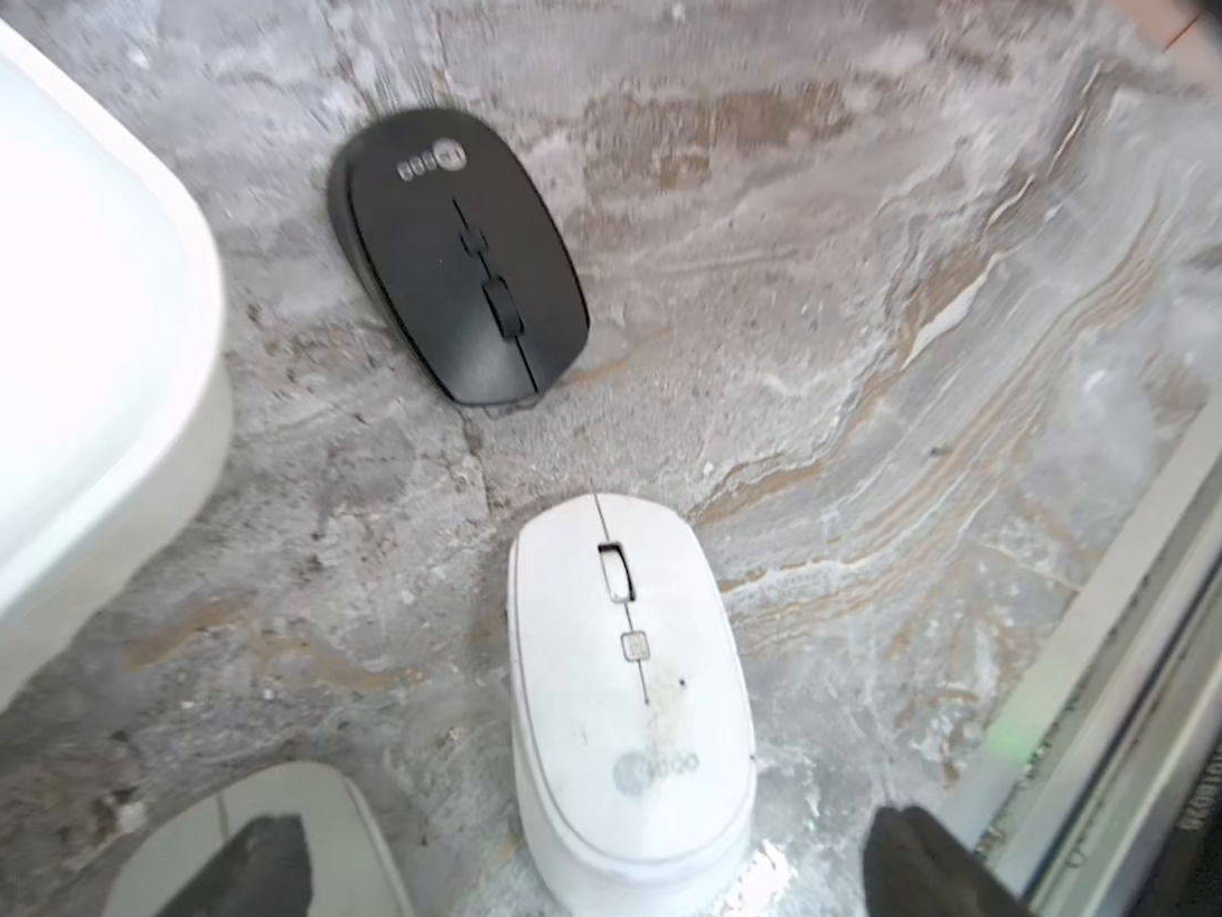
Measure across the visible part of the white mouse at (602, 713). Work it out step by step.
True size ≈ 5.8 cm
Edge pixels: (512, 719), (750, 705)
Apparent size = √((750 − 512)² + (719 − 705)²) = 238 px
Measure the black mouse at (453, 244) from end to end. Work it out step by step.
True size ≈ 8.9 cm
Edge pixels: (376, 118), (544, 391)
Apparent size = √((544 − 376)² + (391 − 118)²) = 321 px
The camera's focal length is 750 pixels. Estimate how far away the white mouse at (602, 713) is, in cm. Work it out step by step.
Depth = focal length × true size / apparent size = 750 × 5.8 / 238 = 18.3 cm
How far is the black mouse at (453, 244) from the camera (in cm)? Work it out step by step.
Depth = focal length × true size / apparent size = 750 × 8.9 / 321 = 20.8 cm
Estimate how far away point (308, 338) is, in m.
0.22
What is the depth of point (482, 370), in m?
0.21
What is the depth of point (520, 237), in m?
0.22
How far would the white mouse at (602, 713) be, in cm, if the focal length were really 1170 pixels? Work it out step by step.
Depth = focal length × true size / apparent size = 1170 × 5.8 / 238 = 28.5 cm
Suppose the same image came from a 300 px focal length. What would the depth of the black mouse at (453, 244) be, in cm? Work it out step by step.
Depth = focal length × true size / apparent size = 300 × 8.9 / 321 = 8.3 cm
